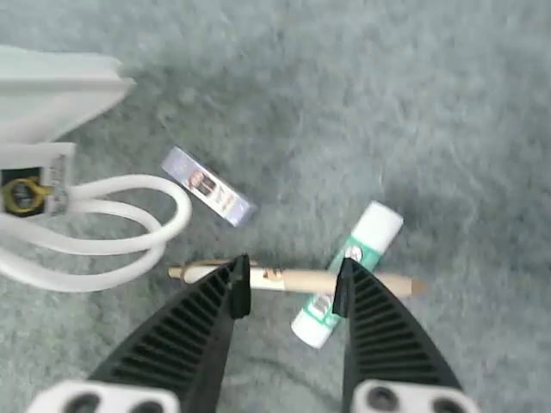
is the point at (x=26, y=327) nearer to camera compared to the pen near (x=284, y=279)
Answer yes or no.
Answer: No
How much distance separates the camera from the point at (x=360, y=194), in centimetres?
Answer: 21.9 centimetres from the camera.
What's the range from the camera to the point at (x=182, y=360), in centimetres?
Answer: Its depth is about 8.8 centimetres.
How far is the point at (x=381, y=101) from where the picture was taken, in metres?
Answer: Looks like 0.225 metres.
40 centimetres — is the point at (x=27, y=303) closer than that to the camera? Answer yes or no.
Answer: Yes
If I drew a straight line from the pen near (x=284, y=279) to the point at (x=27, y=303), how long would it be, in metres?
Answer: roughly 0.186 metres
